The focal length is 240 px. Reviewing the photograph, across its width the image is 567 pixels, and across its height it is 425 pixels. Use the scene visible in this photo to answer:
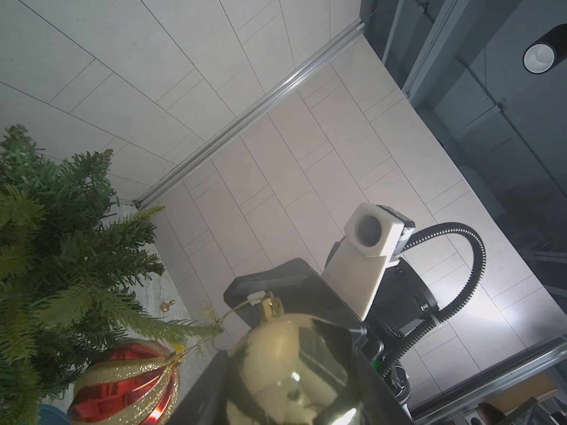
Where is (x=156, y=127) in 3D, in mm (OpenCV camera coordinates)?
(-352, -218, 678)

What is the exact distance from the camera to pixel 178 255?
33.76 inches

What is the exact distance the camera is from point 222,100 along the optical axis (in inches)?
29.25

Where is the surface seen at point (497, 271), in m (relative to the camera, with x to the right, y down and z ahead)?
(0.663, 0.170, 0.702)

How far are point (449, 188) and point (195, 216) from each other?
859mm

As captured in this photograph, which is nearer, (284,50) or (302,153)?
(284,50)

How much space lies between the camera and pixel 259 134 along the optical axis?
0.855 m

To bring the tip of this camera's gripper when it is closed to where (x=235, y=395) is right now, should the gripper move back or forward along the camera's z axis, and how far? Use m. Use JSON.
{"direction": "back", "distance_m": 0.022}

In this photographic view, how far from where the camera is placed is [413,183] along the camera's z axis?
0.759m

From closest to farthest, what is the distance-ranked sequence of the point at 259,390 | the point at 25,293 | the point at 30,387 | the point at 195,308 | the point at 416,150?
the point at 259,390 < the point at 25,293 < the point at 30,387 < the point at 416,150 < the point at 195,308

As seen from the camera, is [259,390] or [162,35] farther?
[162,35]

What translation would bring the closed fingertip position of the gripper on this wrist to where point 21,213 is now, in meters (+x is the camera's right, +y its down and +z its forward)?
(-0.164, -0.054, 0.058)

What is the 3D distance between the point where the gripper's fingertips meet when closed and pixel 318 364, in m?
0.022

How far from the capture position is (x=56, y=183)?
7.44 inches

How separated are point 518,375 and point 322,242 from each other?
66.4 cm

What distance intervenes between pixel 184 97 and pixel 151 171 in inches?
11.22

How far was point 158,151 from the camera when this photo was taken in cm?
75.6

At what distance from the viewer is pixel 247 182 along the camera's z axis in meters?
0.845

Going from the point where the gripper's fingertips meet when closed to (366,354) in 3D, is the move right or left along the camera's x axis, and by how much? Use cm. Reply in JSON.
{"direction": "right", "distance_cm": 7.1}

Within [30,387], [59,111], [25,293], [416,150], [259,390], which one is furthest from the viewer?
[416,150]

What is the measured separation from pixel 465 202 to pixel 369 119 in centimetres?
39.2

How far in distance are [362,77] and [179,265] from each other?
0.887 m

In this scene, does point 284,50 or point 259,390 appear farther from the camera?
point 284,50

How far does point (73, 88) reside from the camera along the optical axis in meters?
0.483

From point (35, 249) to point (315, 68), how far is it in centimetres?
86.7

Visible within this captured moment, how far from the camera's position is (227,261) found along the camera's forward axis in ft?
2.727

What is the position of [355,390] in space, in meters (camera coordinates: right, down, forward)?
(0.023, 0.053, 0.073)
